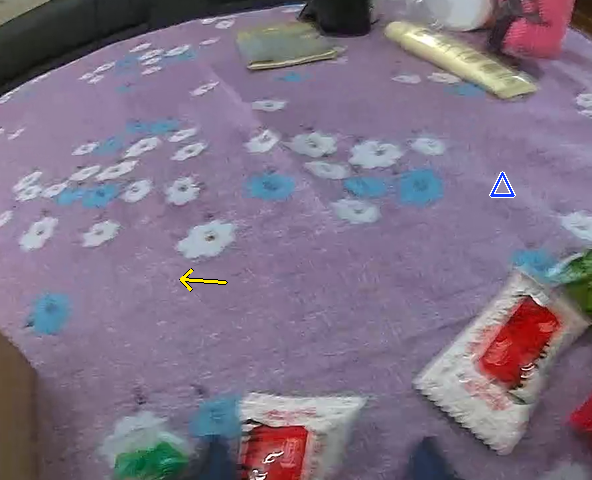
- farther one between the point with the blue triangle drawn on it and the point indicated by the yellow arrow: point with the blue triangle drawn on it
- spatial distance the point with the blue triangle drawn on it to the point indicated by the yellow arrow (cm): 17
